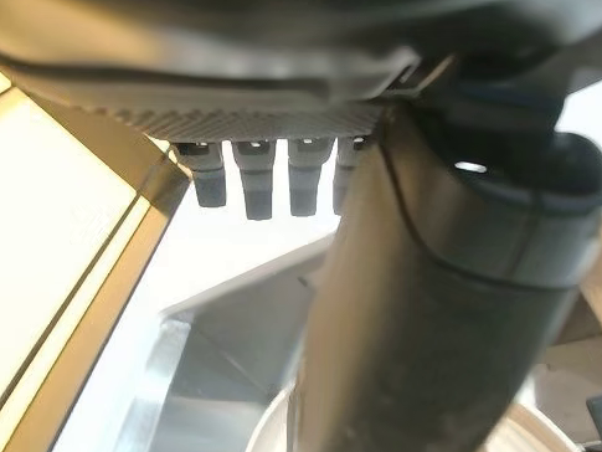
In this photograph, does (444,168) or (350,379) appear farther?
(350,379)

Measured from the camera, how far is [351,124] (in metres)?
0.073

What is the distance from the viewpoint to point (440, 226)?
5.2 cm

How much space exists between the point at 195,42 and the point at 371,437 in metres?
0.078

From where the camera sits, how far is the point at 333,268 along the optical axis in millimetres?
71

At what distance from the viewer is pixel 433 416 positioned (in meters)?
0.069

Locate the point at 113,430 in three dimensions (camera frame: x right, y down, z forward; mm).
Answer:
(-183, 200, 356)

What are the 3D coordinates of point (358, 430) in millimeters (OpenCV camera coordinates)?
(12, 42, 76)

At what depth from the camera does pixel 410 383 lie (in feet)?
0.215

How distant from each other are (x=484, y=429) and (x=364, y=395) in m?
0.022

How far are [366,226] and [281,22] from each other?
0.103 feet

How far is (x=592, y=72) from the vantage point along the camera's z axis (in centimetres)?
5.8

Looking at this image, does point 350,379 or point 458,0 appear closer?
point 458,0

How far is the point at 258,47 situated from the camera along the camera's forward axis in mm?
52

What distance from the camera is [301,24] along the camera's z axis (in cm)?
5.0

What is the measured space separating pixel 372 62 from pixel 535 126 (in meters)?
0.025

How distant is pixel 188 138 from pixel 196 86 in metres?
0.026

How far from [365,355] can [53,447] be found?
0.438 meters

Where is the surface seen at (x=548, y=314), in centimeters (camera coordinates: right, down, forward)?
(3.6, 1.3, 5.6)

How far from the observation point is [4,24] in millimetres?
50
